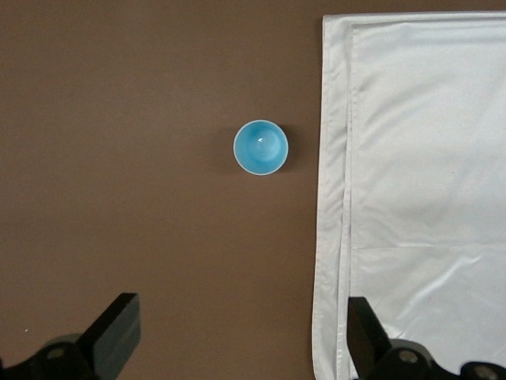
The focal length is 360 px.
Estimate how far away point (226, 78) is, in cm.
56.8
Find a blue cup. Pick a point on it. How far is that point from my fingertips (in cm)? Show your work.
Where the fingertips would meet: pixel (244, 313), depth ≈ 16.4 cm
Blue cup: pixel (260, 145), depth ≈ 57.5 cm
Forward = object depth − fingertip depth = 57.5 − 16.4 = 41.1 cm
Right of the fingertips ≈ 0.0 cm
Down from the fingertips ≈ -11.7 cm
Total distance = √(forward² + right² + down²) = √(41.1² + 0.0² + (-11.7)²) = 42.7 cm
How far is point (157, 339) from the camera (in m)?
0.630
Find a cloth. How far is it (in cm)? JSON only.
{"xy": [437, 213], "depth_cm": 57.4}
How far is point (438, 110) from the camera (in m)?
0.553
